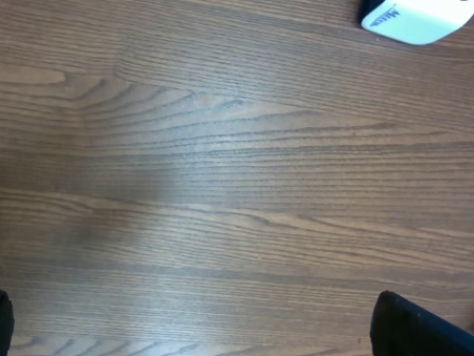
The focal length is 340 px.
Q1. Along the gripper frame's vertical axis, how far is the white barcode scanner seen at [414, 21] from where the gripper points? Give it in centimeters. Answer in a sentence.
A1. Nudge it 7.5 centimeters up.

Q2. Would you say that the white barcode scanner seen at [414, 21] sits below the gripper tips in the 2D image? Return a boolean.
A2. False.

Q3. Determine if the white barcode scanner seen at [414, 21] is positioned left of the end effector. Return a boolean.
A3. false

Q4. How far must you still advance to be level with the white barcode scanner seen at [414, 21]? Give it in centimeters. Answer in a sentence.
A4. I'd say 31.1 centimeters.

